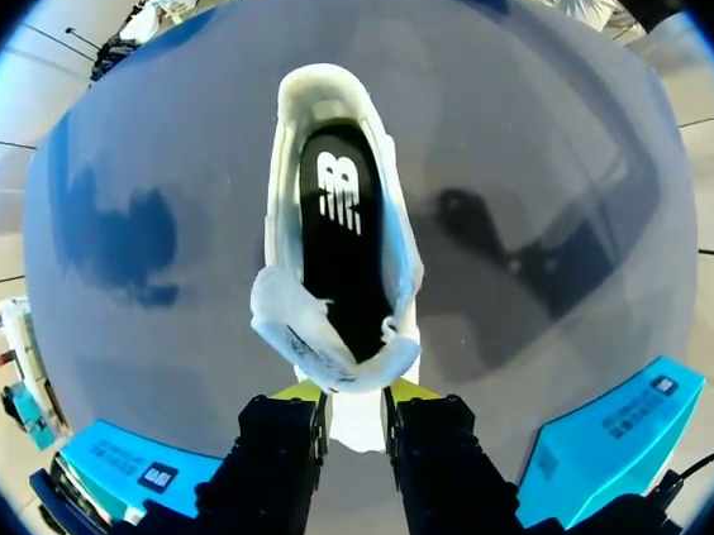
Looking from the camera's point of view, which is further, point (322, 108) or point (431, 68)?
point (431, 68)

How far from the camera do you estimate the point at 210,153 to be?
225mm

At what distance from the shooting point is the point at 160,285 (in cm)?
24.0

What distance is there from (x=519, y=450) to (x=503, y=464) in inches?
1.18

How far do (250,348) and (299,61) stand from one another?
0.300 m

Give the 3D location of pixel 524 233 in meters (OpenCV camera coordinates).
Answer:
(0.164, -0.034, 0.224)

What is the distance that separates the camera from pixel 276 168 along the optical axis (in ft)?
0.483

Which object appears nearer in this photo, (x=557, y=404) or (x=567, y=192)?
(x=567, y=192)

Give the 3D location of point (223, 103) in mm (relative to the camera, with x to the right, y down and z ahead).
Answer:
(-142, -175, 219)

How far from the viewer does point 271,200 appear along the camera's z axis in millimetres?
145

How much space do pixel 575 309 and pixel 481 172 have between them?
191 millimetres

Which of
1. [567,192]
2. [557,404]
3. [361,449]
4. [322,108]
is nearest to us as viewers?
[322,108]

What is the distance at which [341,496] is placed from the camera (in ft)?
0.853

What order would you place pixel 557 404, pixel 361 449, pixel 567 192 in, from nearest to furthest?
pixel 361 449
pixel 567 192
pixel 557 404

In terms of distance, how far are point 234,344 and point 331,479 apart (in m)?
0.210

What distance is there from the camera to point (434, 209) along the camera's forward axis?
0.225 m

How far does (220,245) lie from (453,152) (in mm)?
236

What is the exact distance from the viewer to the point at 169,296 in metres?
0.241

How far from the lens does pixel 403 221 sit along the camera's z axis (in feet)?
0.430

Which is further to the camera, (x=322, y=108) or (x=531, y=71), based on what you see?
(x=531, y=71)

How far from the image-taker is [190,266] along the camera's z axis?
0.237 m

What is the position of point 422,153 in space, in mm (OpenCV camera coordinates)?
(58, -103, 221)
